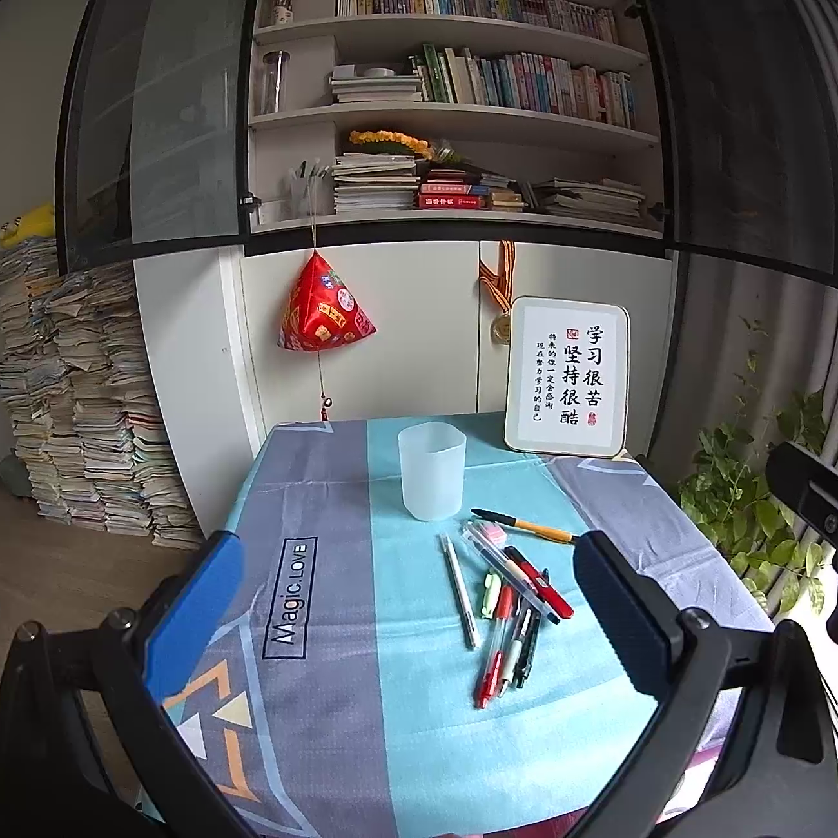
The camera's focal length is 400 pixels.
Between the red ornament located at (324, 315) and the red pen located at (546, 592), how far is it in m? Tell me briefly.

About 0.580 m apart.

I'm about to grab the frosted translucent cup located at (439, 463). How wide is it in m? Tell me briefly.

Somewhere near 0.070 m.

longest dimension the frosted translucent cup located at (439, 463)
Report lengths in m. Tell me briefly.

About 0.116 m, I think.

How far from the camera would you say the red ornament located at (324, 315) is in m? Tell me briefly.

Around 0.690 m.

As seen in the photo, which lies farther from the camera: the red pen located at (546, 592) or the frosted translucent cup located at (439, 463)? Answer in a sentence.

The frosted translucent cup is the more distant one.

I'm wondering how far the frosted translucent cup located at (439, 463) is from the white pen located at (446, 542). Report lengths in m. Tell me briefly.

Just about 0.087 m.

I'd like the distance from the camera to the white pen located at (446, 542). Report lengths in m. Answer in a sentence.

Its depth is about 0.417 m.

